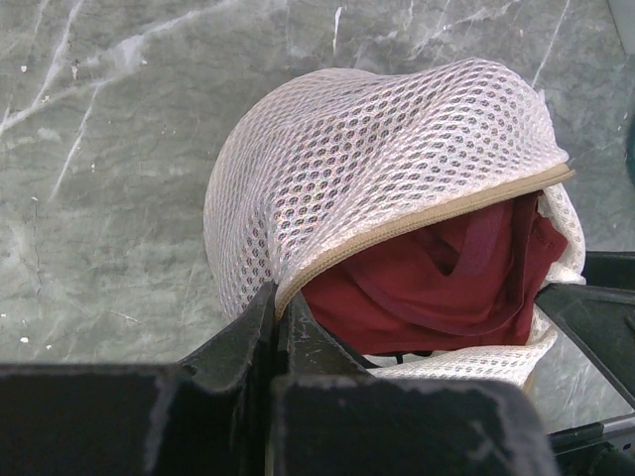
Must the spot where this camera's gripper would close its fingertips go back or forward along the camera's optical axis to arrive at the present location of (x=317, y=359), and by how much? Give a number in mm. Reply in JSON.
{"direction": "back", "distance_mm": 67}

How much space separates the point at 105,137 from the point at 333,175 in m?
0.13

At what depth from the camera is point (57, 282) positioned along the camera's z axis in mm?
201

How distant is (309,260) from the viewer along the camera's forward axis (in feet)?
0.43

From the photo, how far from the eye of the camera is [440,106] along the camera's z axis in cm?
14.5

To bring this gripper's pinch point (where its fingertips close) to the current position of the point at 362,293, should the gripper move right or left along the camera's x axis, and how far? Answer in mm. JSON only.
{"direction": "right", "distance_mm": 32}

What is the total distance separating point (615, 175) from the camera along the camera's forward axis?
0.42 meters

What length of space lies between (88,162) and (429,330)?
17.9cm

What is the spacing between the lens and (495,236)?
0.635ft

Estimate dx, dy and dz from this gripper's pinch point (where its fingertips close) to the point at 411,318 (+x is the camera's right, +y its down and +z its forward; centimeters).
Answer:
(5.3, 1.7, 4.0)

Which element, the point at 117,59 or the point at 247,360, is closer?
the point at 247,360

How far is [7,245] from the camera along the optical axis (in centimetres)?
19.0

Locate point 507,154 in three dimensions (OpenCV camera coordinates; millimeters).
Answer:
(62, -28, 143)

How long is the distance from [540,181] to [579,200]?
1.005 ft

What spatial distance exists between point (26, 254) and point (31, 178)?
0.117 feet

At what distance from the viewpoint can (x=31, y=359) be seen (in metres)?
0.20

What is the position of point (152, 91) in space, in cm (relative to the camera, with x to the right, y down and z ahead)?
(-8.3, -7.3, 21.1)

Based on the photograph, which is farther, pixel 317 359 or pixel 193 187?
pixel 193 187

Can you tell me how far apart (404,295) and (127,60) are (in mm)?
172

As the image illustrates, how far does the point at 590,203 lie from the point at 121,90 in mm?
406

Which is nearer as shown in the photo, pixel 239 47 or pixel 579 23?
pixel 239 47

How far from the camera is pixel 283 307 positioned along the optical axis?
0.388 feet

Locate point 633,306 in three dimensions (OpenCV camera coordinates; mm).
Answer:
(138, 30, 191)

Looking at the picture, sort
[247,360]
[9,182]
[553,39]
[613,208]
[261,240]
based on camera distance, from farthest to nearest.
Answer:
[613,208] → [553,39] → [9,182] → [261,240] → [247,360]

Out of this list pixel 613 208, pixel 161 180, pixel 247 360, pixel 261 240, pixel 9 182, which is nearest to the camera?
pixel 247 360

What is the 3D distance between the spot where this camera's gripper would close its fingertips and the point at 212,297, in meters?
0.10

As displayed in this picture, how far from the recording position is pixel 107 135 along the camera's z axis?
0.20 meters
